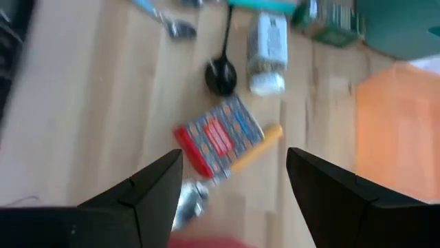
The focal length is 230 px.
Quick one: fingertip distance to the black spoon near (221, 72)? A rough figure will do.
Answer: 19 centimeters
